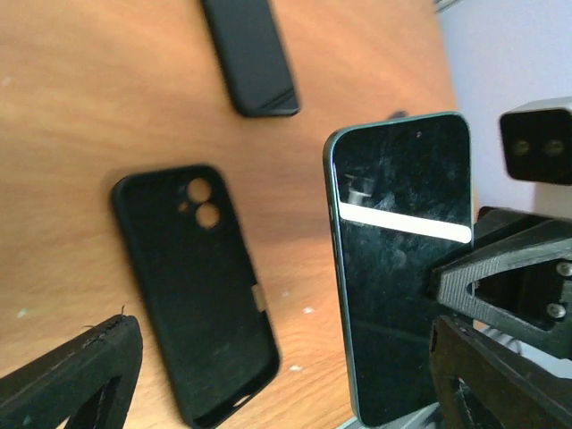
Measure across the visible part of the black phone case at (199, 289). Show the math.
Actual span ~ 15.2 cm
Edges: (160, 171), (237, 402)
Span in the image = sqrt((237 - 160)**2 + (402 - 171)**2) = 243 px
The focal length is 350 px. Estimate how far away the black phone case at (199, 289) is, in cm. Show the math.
Distance from the camera = focal length * actual span / span in the image = 350 * 15.2 / 243 = 21.9 cm
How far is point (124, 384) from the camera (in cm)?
8.6
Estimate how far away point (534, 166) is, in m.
0.192
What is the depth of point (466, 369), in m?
0.076
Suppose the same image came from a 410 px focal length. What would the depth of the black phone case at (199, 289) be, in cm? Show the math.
Distance from the camera = focal length * actual span / span in the image = 410 * 15.2 / 243 = 25.6 cm
